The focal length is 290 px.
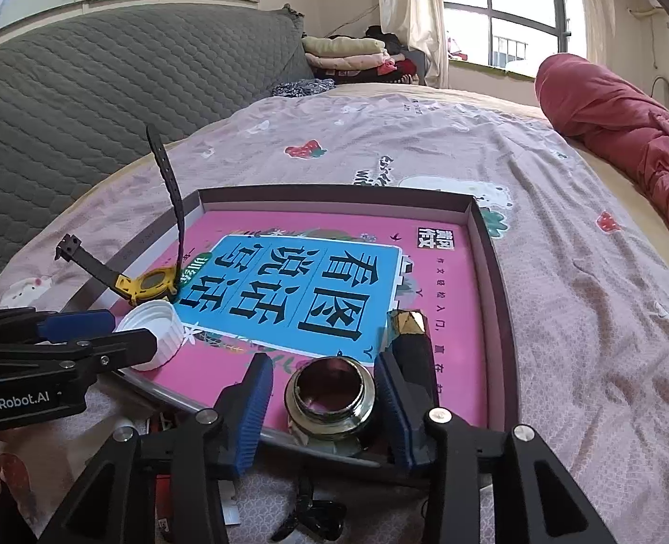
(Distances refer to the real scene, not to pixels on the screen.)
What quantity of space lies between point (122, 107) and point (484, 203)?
879mm

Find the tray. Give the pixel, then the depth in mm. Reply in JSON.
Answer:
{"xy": [495, 281], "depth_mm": 158}

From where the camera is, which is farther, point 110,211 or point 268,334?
point 110,211

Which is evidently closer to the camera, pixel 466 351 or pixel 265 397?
pixel 265 397

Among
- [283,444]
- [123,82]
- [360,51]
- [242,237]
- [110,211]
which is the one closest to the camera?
[283,444]

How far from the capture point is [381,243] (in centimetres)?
23.8

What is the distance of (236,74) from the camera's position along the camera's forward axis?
0.949 meters

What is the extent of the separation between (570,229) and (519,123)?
23.26 inches

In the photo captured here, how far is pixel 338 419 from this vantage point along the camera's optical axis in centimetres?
9.6

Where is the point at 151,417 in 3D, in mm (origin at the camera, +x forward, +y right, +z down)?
(133, -110, 87)

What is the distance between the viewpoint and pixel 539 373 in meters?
0.132

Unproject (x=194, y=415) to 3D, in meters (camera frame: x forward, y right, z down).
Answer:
(0.071, -0.041, 0.042)

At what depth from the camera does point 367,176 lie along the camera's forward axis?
36.8 centimetres

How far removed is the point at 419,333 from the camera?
0.439ft

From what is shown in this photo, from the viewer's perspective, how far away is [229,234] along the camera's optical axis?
0.274 m

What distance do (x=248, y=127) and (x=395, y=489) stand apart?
28.68 inches

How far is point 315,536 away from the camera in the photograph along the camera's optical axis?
0.292 feet

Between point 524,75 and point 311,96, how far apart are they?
2363mm

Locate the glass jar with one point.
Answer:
(331, 399)
